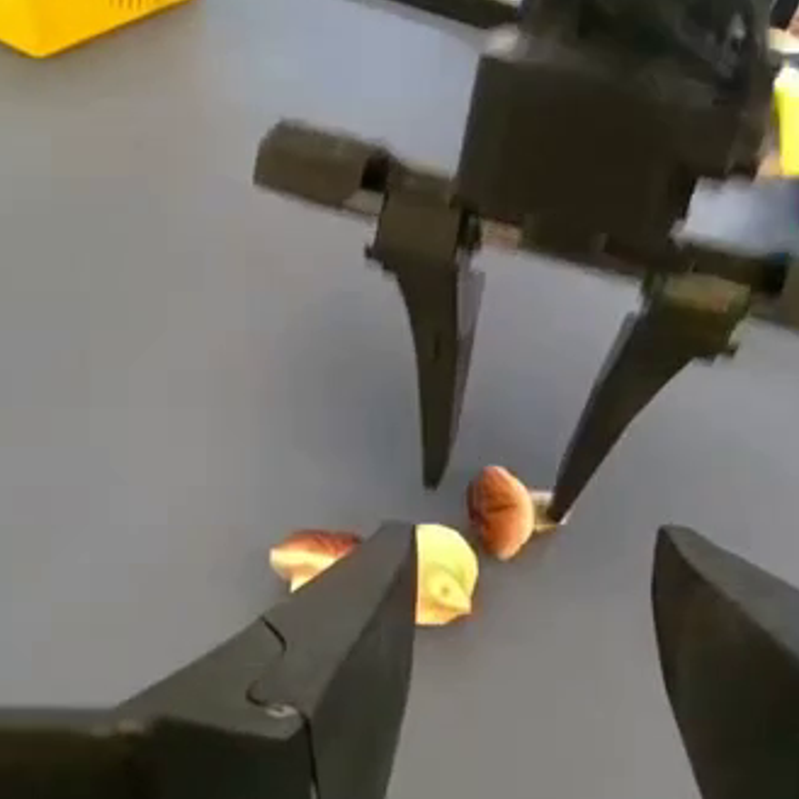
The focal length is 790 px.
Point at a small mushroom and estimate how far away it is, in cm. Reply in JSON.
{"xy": [506, 506], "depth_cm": 23.5}
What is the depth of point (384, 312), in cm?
31.0
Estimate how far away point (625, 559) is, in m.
0.258
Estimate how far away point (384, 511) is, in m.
0.250
